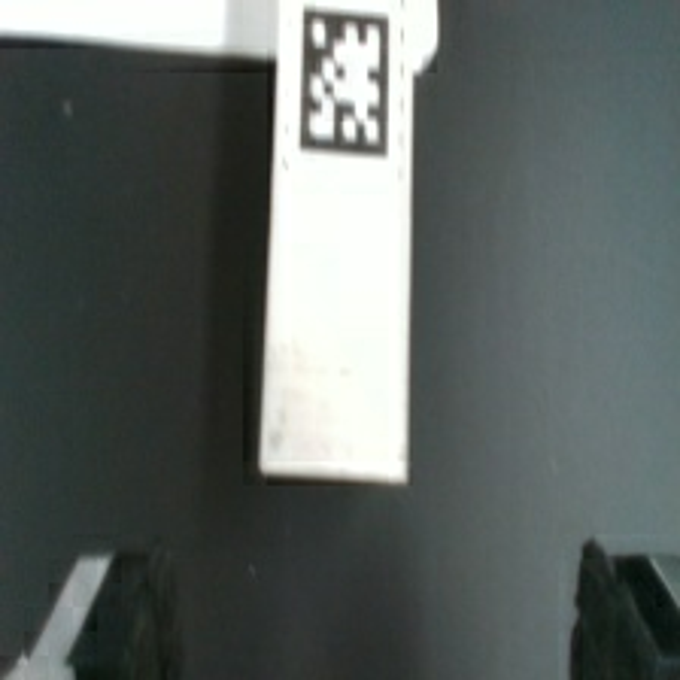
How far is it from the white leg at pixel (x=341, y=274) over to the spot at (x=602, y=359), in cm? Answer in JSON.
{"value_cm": 8.3}
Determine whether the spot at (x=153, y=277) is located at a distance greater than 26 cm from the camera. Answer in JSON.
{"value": false}
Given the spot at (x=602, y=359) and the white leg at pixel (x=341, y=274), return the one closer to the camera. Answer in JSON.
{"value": "white leg at pixel (x=341, y=274)"}
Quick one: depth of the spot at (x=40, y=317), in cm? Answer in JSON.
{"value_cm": 12.7}
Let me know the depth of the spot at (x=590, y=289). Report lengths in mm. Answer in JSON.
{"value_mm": 139}
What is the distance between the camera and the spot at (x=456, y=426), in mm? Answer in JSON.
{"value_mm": 132}
